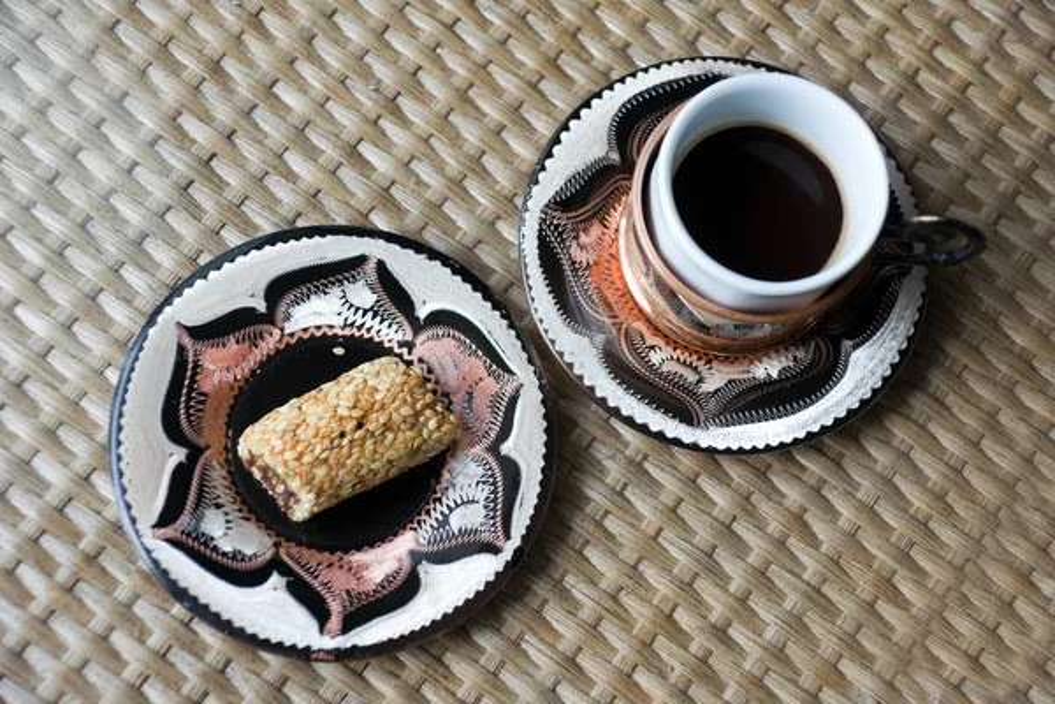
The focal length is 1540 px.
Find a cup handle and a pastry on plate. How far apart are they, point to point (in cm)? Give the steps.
Cup handle: at (932, 240), depth ≈ 38.3 cm
Pastry on plate: at (347, 437), depth ≈ 39.7 cm
Gap in the image plane ≈ 15.6 cm
Depth gap = 39.7 − 38.3 = 1.4 cm
Distance = √(gap in the image plane² + depth gap²) = √(15.6² + 1.4²) = 15.7 cm
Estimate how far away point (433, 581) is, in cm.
39.8
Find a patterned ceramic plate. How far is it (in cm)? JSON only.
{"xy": [283, 358], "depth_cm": 41.2}
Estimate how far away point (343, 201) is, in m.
0.429
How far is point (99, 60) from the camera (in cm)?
42.7
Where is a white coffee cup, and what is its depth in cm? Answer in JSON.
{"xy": [841, 161], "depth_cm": 37.7}
